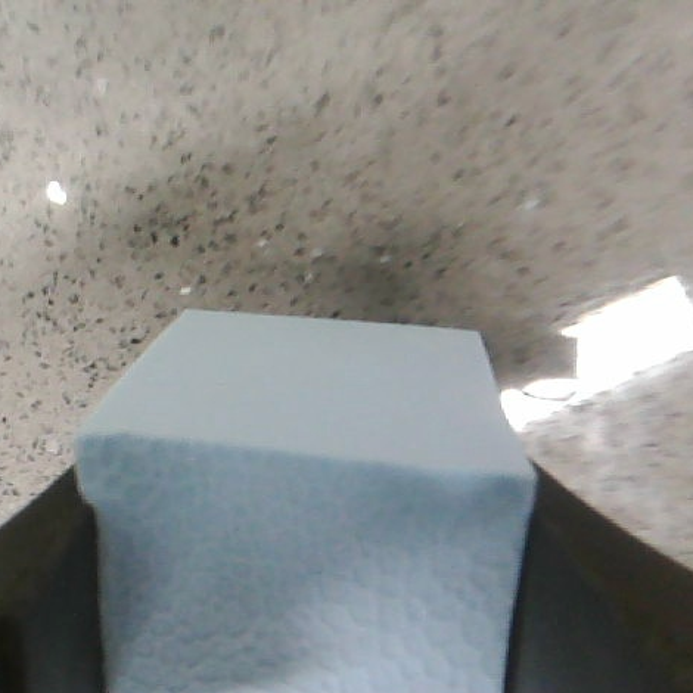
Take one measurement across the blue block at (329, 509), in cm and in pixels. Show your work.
Physical size ~ 5.5 cm
Opposite edges: (96, 509), (530, 509)
Size in the image = 530 - 96 = 434 px
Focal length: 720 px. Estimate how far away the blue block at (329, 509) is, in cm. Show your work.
Depth = focal length * physical size / size in the image = 720 * 5.5 / 434 = 9.1 cm
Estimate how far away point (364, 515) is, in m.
0.091
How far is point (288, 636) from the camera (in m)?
0.096
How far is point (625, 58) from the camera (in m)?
0.168
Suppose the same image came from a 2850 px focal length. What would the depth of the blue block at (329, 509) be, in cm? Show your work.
Depth = focal length * physical size / size in the image = 2850 * 5.5 / 434 = 36.1 cm
